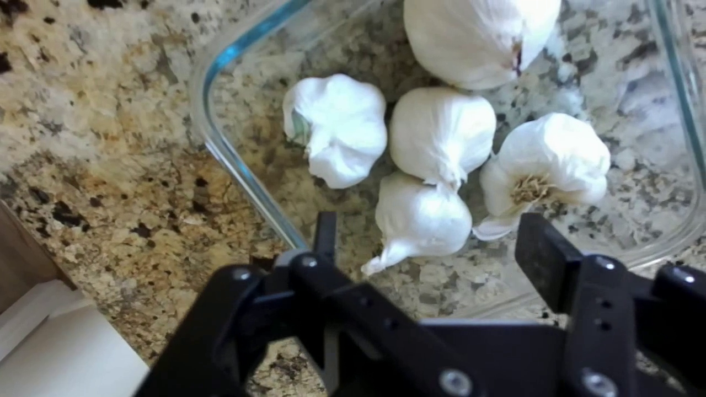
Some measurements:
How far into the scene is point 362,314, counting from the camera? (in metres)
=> 0.089
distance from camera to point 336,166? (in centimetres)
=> 17.7
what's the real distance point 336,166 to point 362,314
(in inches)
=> 3.8
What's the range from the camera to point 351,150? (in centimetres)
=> 17.6
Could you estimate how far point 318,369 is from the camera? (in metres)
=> 0.098
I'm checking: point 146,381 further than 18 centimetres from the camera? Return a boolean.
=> False
